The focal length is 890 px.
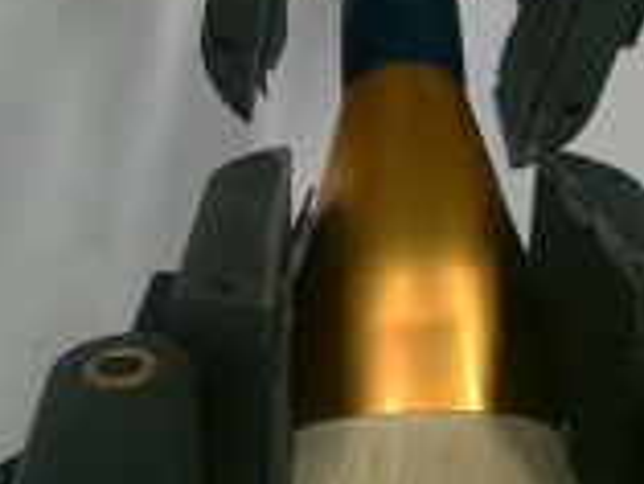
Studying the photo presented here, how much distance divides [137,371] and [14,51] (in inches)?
6.22

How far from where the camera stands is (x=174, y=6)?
208 mm

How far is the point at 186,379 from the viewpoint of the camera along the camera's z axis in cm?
6.5

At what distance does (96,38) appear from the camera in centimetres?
20.5

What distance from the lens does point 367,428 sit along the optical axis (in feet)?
0.250

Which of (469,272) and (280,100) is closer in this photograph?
(469,272)

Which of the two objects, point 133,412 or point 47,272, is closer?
point 133,412

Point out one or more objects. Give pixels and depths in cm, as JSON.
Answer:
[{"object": "gold ferrule", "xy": [412, 272], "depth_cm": 8.4}]

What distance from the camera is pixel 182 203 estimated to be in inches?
7.91

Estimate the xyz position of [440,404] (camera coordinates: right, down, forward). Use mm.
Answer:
(10, 14, 76)

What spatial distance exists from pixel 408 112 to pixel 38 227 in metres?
0.125

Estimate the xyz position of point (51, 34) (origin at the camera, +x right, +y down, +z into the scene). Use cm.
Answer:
(-6.3, -4.8, 20.5)

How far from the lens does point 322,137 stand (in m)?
0.205

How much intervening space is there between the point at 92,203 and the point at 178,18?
0.048 m

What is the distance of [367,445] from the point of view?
0.246 ft

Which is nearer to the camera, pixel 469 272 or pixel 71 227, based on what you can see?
pixel 469 272

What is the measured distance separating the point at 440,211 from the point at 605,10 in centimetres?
4.5

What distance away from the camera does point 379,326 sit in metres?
0.082
